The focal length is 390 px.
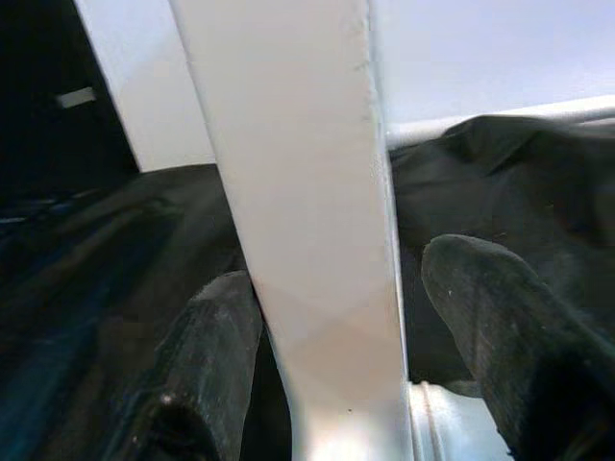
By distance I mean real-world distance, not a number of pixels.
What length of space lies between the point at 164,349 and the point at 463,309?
2.30 inches

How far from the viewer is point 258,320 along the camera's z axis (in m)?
0.094

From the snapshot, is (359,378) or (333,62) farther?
(359,378)

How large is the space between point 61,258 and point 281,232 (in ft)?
0.988

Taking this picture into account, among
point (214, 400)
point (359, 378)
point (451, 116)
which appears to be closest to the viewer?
point (214, 400)

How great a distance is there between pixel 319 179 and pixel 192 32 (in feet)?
0.123

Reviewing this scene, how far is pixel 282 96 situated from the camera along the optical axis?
3.08 inches

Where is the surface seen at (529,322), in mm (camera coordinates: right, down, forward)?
(36, 16, 63)

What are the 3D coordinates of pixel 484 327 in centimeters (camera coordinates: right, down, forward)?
(3.3, 1.9, 7.3)

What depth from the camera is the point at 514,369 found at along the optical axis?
0.213 feet

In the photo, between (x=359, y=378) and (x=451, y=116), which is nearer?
(x=359, y=378)

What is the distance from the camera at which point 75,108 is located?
32.75 inches

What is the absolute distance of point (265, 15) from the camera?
72mm

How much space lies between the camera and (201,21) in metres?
0.073

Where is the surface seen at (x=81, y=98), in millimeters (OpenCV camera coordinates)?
(-478, -266, 818)

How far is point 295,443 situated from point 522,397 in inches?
2.80

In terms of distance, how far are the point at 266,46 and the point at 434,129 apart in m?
0.548

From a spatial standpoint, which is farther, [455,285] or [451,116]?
[451,116]

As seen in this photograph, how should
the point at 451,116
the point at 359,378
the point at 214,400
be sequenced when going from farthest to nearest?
the point at 451,116, the point at 359,378, the point at 214,400

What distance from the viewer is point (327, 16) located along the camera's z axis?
0.233ft

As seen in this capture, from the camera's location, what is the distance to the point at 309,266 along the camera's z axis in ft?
0.297

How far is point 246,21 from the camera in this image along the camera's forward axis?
0.073 meters
